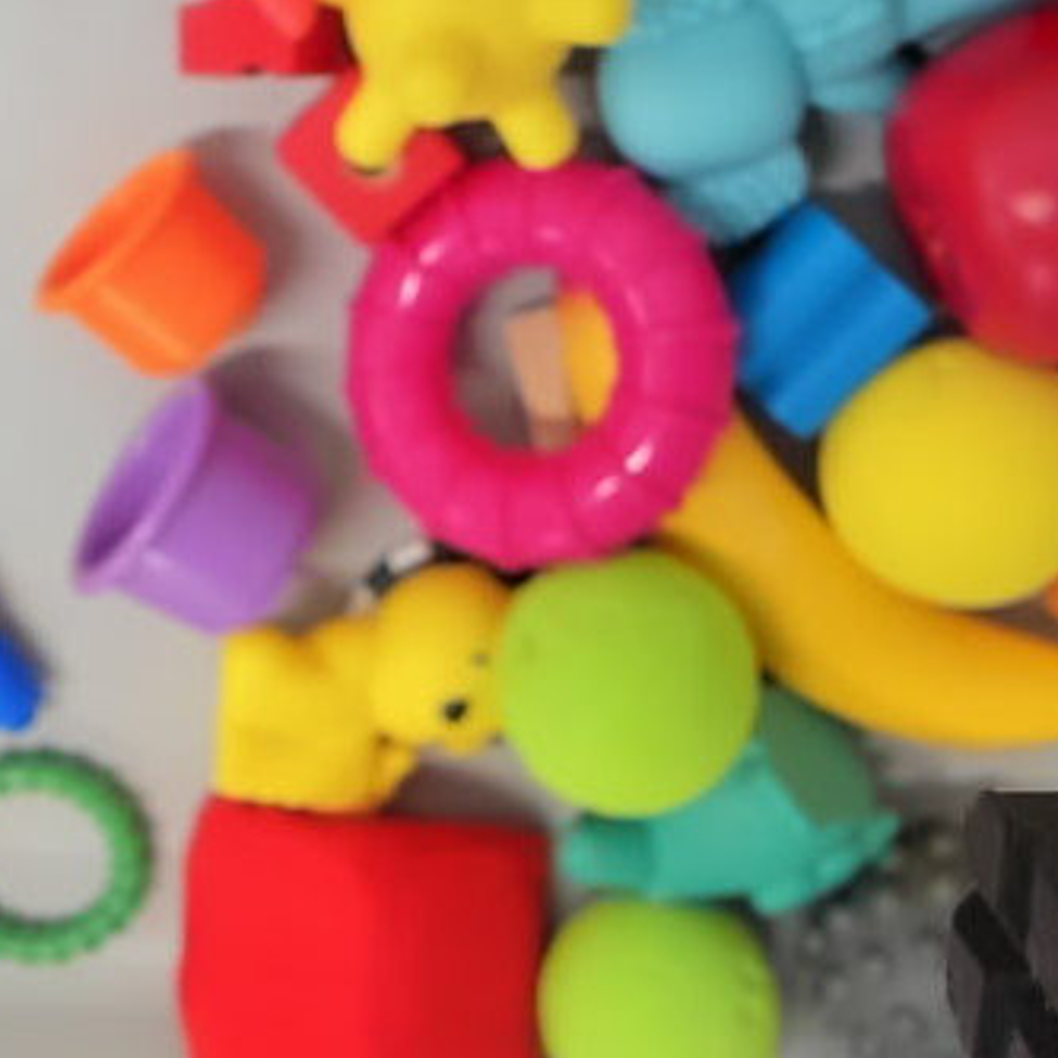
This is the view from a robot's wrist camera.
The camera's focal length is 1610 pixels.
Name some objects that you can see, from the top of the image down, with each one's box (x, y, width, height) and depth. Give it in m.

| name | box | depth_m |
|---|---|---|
| red block | [280, 70, 187, 175] | 0.361 |
| orange toy cup | [38, 149, 229, 226] | 0.354 |
| magenta ring toy | [349, 162, 388, 410] | 0.351 |
| purple toy cup | [76, 381, 242, 254] | 0.363 |
| green ball | [502, 553, 257, 267] | 0.349 |

